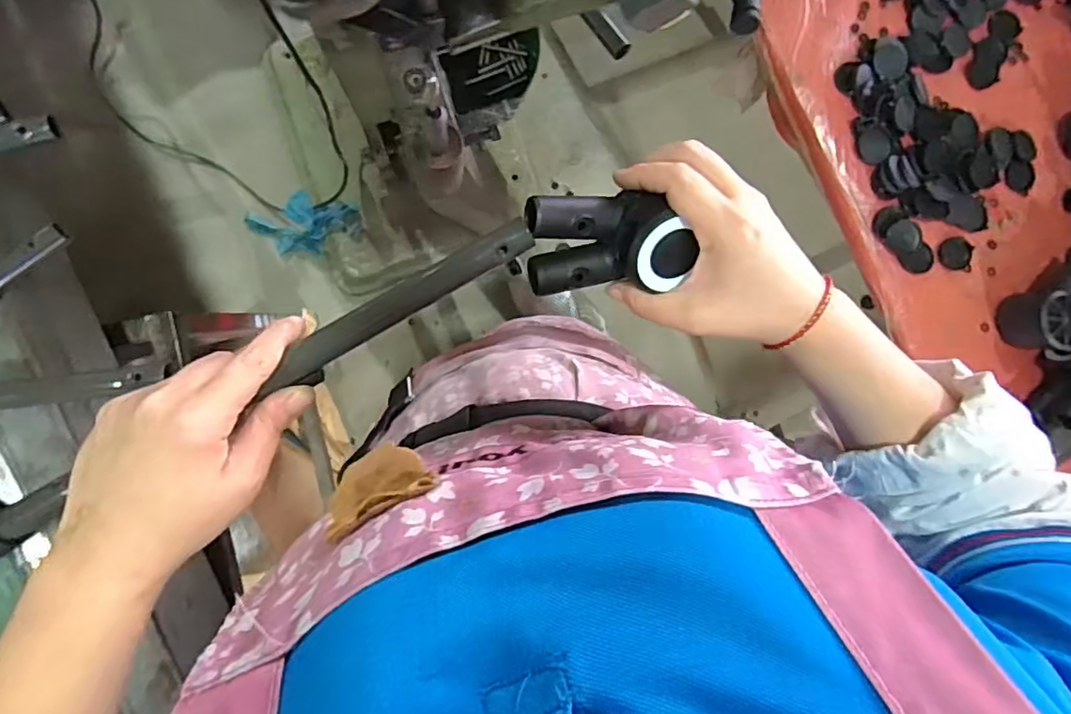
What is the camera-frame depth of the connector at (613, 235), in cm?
33.1
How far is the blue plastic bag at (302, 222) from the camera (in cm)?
121.1
